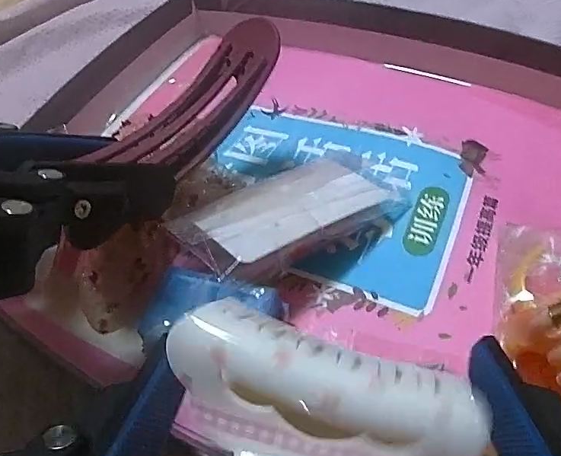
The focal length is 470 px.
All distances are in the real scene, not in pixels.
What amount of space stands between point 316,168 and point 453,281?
0.234ft

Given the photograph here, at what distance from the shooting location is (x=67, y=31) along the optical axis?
31.7 cm

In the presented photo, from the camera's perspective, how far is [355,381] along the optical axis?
0.096 meters

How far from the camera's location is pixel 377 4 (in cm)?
23.7

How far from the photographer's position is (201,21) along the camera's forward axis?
0.295 metres

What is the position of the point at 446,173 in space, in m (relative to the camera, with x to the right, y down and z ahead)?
(0.074, -0.025, 0.198)

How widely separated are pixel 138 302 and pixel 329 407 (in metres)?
0.104

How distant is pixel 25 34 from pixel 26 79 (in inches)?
2.55

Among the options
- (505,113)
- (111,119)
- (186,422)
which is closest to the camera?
(186,422)

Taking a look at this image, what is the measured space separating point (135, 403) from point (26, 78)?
299 mm

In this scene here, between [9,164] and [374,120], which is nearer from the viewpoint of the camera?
[9,164]

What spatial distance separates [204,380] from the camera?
0.353ft

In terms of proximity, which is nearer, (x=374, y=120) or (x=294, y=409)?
(x=294, y=409)

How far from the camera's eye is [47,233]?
103mm

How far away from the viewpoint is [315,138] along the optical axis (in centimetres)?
22.3

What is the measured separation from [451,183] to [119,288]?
0.145 meters

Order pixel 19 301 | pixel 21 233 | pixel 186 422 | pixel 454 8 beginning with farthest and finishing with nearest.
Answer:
pixel 454 8 > pixel 19 301 > pixel 186 422 > pixel 21 233

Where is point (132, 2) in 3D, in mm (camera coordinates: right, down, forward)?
(-123, -179, 332)

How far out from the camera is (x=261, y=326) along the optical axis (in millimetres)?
110

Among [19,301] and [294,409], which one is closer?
[294,409]

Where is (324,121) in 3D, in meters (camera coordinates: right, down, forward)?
(0.022, -0.054, 0.231)

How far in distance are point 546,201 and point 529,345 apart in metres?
0.086

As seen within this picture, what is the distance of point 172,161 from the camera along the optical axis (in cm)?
15.9
